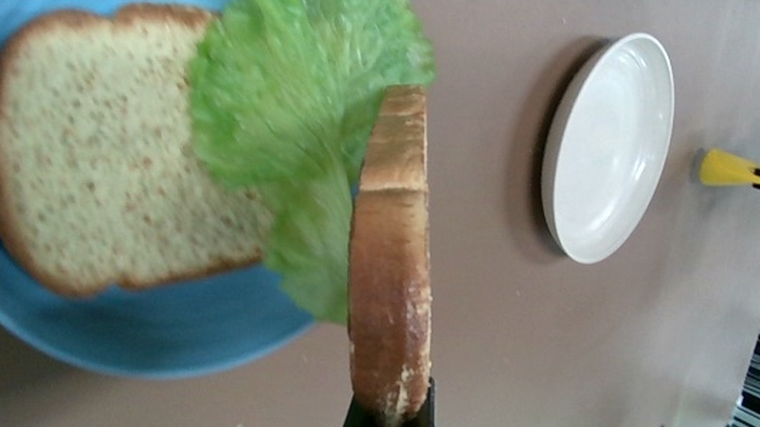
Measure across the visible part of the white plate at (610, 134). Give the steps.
True size ≈ 19.3 cm
Edge pixels: (570, 255), (644, 34)
Apparent size = √((644 − 570)² + (255 − 34)²) = 233 px
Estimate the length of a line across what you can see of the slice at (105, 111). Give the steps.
True size ≈ 10.3 cm
Edge pixels: (81, 12), (147, 286)
Apparent size = √((147 − 81)² + (286 − 12)²) = 282 px
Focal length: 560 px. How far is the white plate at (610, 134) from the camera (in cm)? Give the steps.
Distance = focal length × true size / apparent size = 560 × 19.3 / 233 = 46.4 cm
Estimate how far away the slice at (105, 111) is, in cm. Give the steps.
Distance = focal length × true size / apparent size = 560 × 10.3 / 282 = 20.5 cm
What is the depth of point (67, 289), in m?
0.196
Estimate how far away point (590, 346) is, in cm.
61.6
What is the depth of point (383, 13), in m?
0.220
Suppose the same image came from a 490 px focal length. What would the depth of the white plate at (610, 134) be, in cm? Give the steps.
Distance = focal length × true size / apparent size = 490 × 19.3 / 233 = 40.6 cm
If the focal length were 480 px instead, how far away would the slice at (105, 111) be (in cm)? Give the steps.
Distance = focal length × true size / apparent size = 480 × 10.3 / 282 = 17.5 cm
